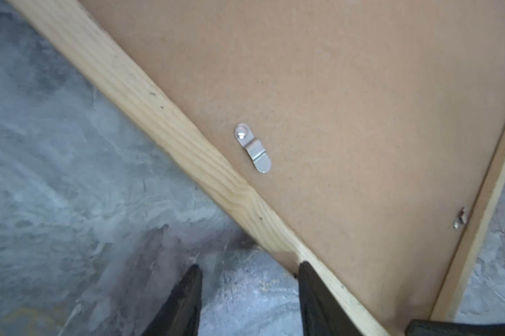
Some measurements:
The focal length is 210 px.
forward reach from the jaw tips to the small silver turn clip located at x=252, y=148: 1.1 in
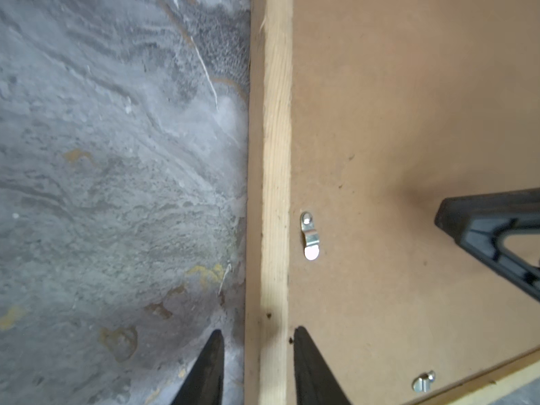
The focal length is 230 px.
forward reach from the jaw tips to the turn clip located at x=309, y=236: 1.6 in
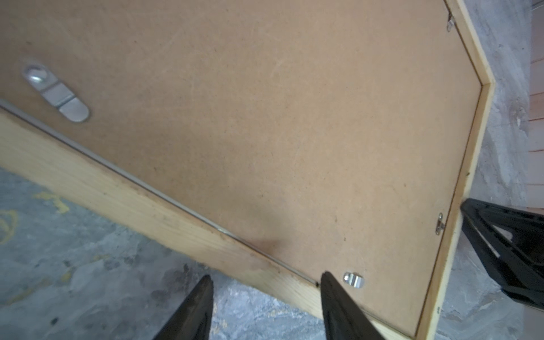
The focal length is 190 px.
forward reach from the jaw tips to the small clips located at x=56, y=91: 0.9 in
